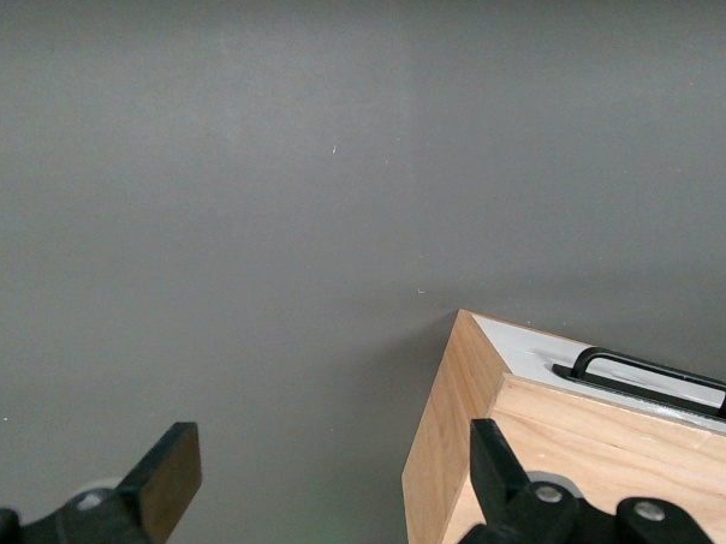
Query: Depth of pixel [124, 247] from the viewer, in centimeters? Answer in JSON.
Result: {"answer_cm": 59}
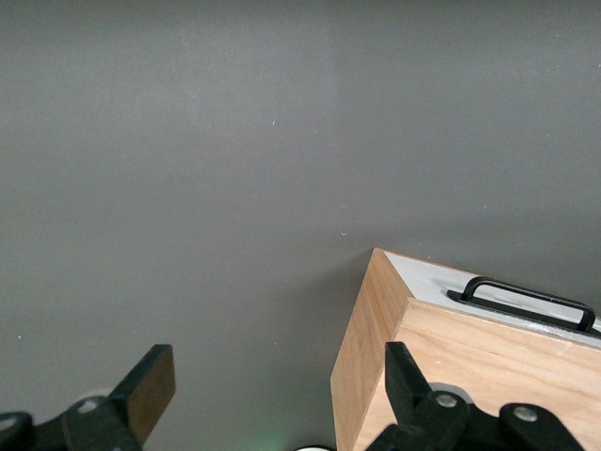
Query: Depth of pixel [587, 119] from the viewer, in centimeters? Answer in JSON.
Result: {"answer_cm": 55}
